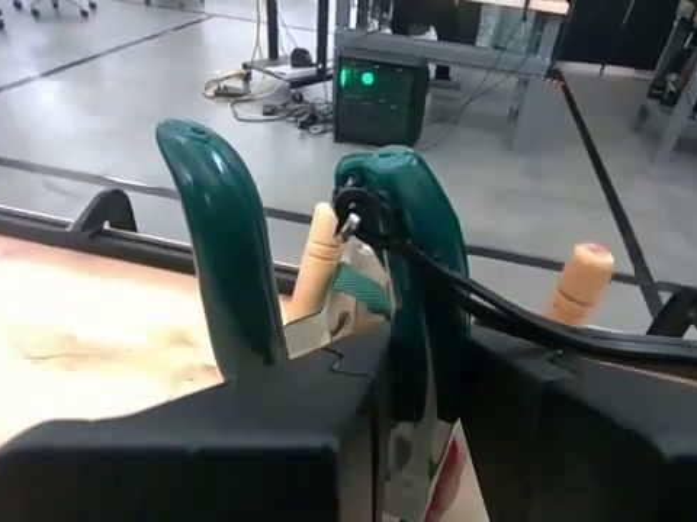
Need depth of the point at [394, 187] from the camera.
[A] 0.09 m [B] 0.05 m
[A] 0.09 m
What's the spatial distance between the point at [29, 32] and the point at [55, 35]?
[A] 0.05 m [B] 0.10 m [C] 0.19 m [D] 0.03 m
[C] 0.19 m
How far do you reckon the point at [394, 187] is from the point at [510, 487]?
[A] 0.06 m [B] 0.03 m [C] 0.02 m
[A] 0.06 m
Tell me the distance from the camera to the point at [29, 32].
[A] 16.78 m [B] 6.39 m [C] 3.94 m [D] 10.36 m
[C] 3.94 m
